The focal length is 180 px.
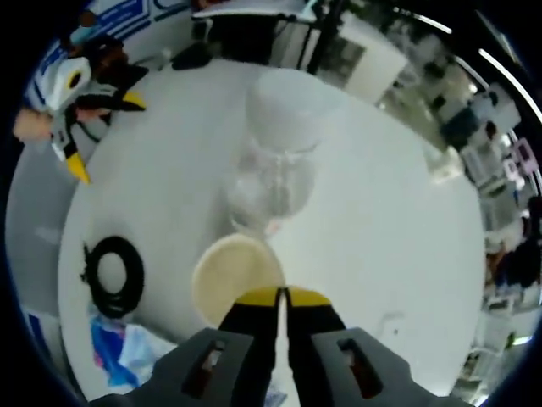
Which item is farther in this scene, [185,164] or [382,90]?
[382,90]

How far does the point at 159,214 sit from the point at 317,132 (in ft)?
0.704

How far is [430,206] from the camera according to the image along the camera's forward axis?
0.945ft

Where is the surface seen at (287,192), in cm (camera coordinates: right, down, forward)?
(0.4, -0.7, 9.1)

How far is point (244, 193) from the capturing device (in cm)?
9.2

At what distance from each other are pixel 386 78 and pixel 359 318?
1.879m

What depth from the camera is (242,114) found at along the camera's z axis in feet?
0.860

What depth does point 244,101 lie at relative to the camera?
0.273m

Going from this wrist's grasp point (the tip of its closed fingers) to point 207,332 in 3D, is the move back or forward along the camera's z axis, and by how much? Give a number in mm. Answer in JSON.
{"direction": "back", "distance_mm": 72}

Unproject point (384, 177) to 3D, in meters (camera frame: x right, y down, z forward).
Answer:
(0.186, -0.052, 0.278)

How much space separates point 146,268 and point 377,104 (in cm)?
231.6

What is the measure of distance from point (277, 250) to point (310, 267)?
1.79 inches

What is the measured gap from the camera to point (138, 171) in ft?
0.657

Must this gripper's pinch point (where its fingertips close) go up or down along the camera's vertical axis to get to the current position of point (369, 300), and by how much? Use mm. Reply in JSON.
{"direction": "down", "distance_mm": 75}

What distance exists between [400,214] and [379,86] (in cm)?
172.1

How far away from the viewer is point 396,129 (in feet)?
1.127

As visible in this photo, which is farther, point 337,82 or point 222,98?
point 337,82

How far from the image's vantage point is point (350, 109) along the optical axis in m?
0.322

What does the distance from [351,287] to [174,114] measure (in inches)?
15.05

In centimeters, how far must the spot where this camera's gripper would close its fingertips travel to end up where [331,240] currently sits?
11.1

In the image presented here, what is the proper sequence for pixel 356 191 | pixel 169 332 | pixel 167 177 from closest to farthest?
pixel 169 332 < pixel 167 177 < pixel 356 191

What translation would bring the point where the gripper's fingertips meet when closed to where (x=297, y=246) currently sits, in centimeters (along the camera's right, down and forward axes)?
(1.0, -0.8, 8.5)

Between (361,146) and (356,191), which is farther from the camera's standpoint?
(361,146)

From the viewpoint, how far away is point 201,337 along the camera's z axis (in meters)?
0.053

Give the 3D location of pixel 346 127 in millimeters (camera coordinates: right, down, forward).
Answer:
(126, -149, 298)

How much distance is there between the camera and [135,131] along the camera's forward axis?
0.714 feet

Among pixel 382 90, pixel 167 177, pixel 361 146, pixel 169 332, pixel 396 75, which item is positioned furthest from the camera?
pixel 382 90
